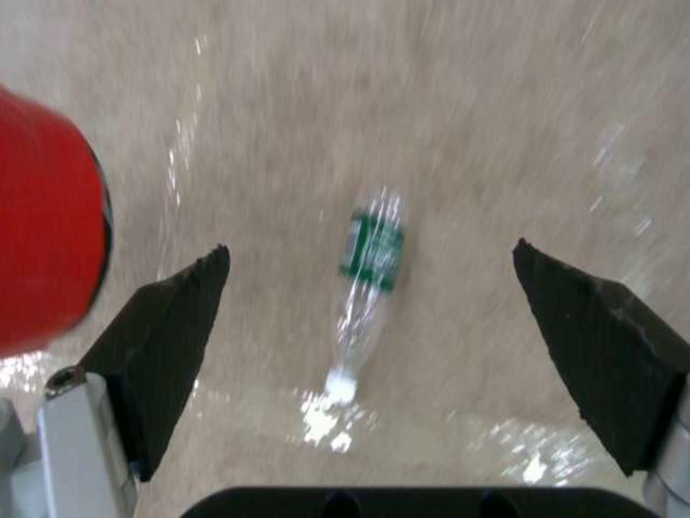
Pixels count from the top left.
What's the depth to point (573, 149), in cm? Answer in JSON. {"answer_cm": 38.3}
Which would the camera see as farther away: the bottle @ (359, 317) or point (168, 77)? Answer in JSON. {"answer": "point (168, 77)"}
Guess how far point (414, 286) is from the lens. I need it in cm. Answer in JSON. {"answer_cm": 40.2}
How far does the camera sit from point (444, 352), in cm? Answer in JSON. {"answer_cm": 38.2}
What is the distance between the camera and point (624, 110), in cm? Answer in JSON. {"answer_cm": 37.7}
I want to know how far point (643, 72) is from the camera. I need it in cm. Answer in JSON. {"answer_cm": 37.9}
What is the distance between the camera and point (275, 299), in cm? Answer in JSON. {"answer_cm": 44.4}
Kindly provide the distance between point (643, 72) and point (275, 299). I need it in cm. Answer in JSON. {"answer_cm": 45.6}
